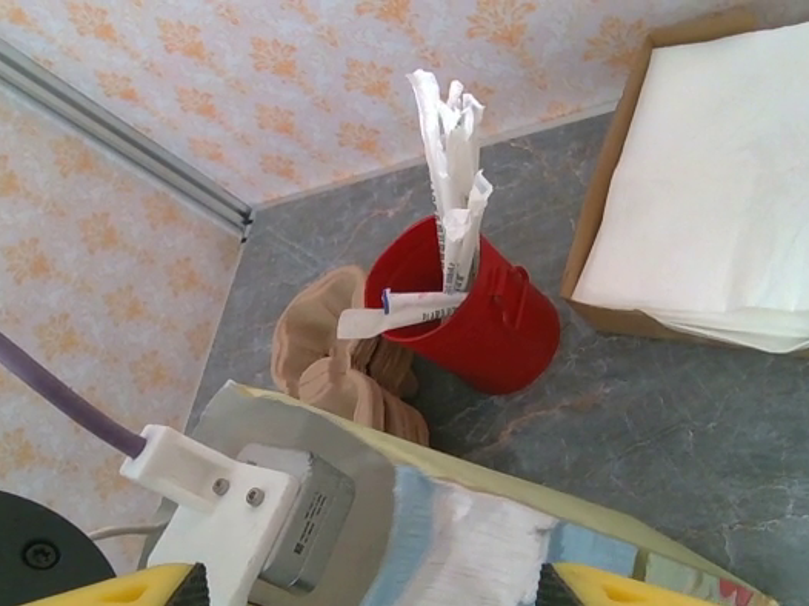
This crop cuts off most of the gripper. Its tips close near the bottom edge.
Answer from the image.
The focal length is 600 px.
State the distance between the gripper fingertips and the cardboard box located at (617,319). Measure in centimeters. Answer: 33.7 cm.
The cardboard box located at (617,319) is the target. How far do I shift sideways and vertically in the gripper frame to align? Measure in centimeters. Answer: 15.8 cm to the right, then 6.9 cm down.
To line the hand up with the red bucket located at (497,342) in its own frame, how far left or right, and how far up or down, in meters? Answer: 0.085 m to the right, then 0.091 m down.
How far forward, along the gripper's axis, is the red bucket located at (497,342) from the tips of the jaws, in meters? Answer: 0.301 m.
